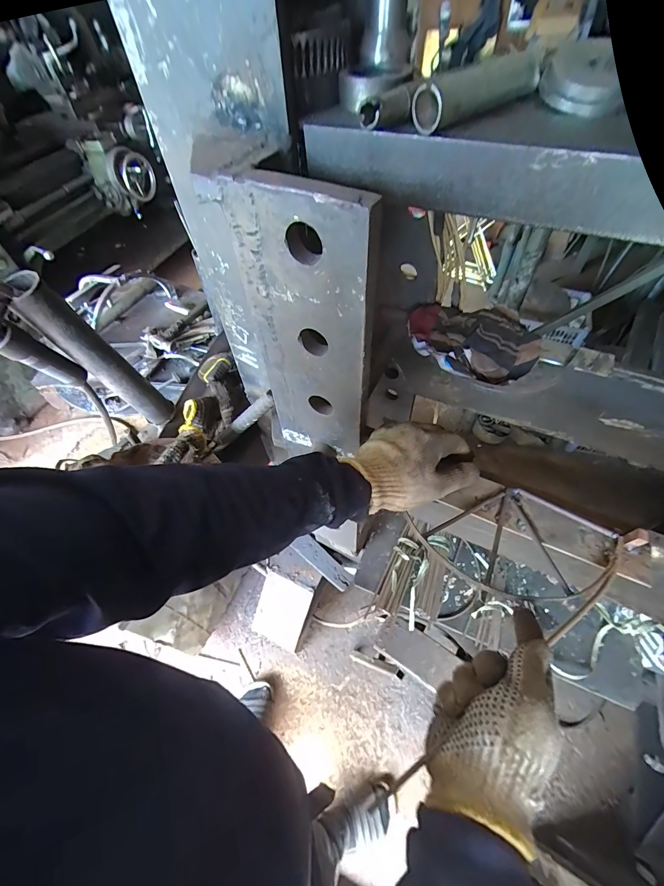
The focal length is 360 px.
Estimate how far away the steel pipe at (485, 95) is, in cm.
27.1
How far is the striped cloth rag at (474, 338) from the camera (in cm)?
55.5
